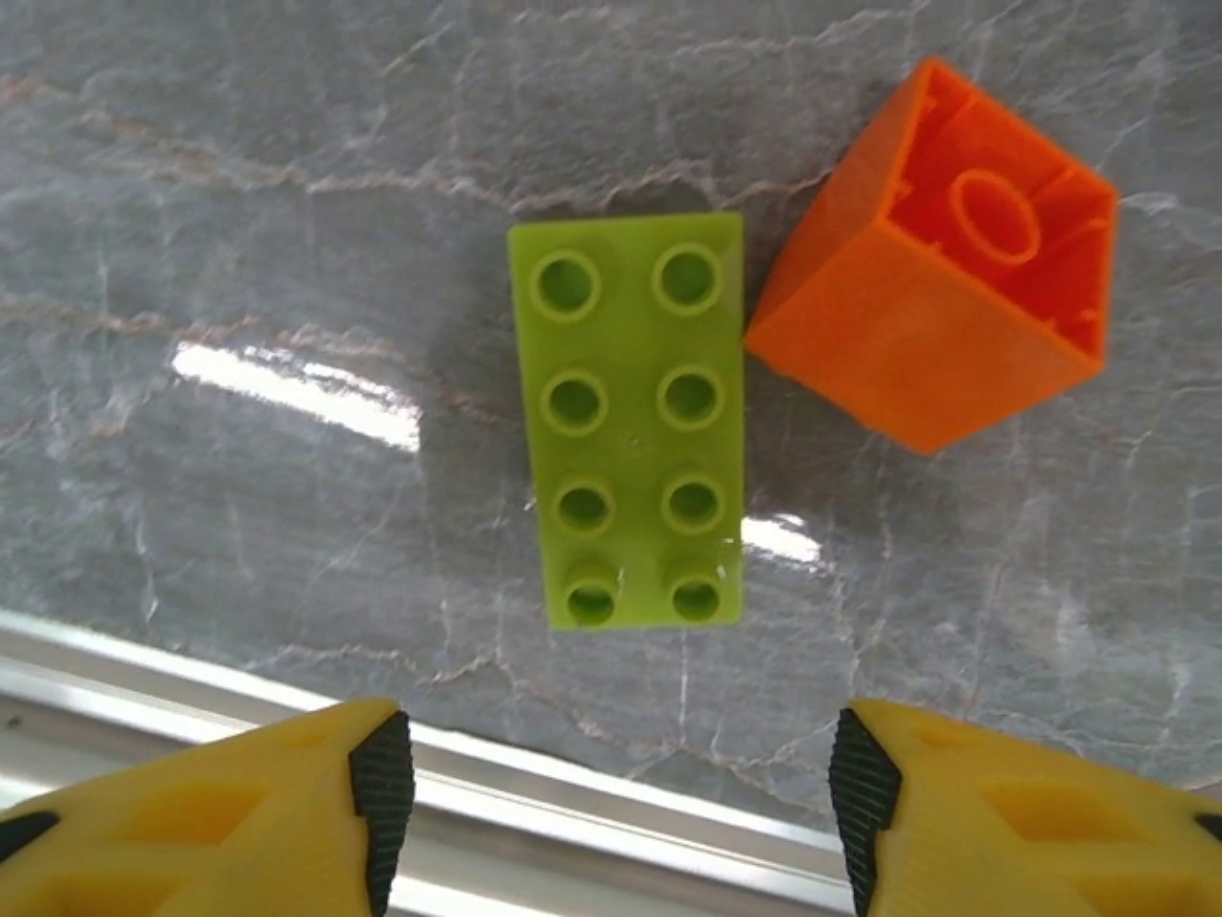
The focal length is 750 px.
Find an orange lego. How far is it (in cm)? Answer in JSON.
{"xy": [936, 297], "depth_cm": 8.2}
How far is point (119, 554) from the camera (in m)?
0.129
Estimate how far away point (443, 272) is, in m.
0.110
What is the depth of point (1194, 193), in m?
0.104
